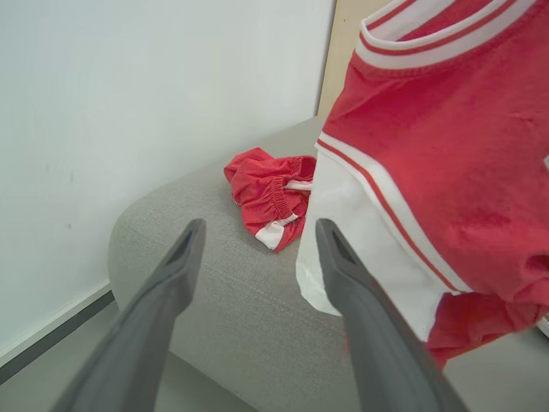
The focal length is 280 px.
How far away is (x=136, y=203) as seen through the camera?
0.493 m

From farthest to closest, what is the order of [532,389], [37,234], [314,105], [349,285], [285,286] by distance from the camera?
[314,105]
[532,389]
[37,234]
[285,286]
[349,285]

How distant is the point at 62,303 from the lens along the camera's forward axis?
554 mm

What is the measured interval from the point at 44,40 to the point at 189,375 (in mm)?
654

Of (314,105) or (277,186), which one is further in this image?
(314,105)

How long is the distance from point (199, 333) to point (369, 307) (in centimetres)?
39.9

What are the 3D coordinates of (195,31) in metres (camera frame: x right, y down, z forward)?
(-0.187, -0.414, 0.650)

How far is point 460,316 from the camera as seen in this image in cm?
19.1

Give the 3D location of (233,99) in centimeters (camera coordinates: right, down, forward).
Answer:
(-12.8, -33.2, 87.0)

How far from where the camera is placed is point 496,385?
61.0 centimetres

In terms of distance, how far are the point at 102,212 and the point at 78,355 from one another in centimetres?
31.3

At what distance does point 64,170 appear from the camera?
0.484 meters

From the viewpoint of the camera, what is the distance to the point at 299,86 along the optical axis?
4.131ft

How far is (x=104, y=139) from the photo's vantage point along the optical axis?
21.09 inches

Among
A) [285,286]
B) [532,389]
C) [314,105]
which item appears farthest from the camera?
[314,105]

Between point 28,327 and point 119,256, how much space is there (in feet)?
0.931

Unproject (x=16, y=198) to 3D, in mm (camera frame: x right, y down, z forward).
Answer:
(-431, -13, 425)

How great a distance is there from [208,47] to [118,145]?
1.144 ft

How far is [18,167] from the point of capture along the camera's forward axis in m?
0.415

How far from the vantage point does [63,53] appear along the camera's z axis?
42.6cm

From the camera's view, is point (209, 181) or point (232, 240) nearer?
point (232, 240)

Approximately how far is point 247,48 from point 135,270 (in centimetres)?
72.9

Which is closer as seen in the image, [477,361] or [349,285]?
[349,285]
